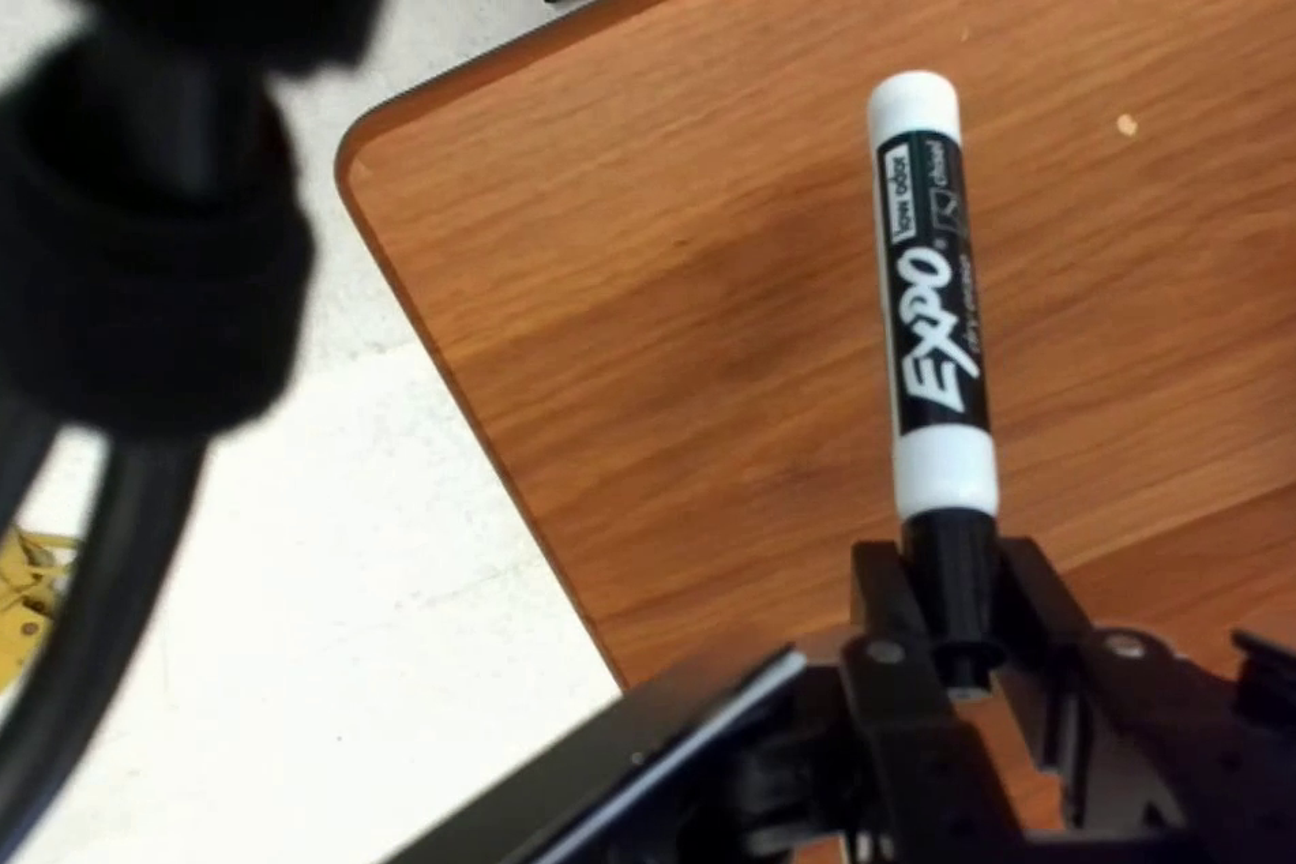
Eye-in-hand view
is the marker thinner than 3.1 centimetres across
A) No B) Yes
B
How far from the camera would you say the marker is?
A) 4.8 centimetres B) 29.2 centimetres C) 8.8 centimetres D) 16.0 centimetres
D
